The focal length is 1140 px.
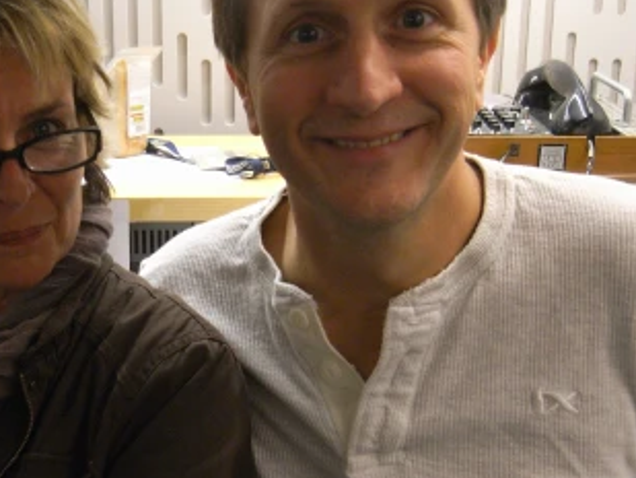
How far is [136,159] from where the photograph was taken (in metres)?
1.56

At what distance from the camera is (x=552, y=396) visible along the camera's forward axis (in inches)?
41.0

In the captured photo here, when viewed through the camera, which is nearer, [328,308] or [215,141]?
[328,308]

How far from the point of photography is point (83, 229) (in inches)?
40.7

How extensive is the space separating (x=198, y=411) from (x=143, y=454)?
60 mm

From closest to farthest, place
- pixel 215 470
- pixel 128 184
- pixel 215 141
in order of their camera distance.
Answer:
pixel 215 470 → pixel 128 184 → pixel 215 141

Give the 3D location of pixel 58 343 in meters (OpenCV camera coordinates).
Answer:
(-0.23, 0.09, 0.98)

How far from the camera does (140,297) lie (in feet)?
3.36

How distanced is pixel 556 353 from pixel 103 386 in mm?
404

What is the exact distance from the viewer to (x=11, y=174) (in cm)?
95

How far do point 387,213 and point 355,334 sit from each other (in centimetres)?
15

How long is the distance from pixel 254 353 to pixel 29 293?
0.24 m

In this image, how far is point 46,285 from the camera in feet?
3.22

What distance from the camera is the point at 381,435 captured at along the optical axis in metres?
1.04

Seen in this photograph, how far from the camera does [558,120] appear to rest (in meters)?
1.46

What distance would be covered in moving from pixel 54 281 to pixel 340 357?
0.28 m

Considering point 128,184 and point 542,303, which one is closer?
point 542,303

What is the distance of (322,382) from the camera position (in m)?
1.07

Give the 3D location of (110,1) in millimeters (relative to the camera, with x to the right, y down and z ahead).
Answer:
(-330, -375, 1827)

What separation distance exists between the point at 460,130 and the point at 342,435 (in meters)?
0.29

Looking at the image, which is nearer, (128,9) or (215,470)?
(215,470)

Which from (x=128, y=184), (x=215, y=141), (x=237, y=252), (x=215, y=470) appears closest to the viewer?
(x=215, y=470)

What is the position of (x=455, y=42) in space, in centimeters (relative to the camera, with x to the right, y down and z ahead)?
(12, -17, 104)
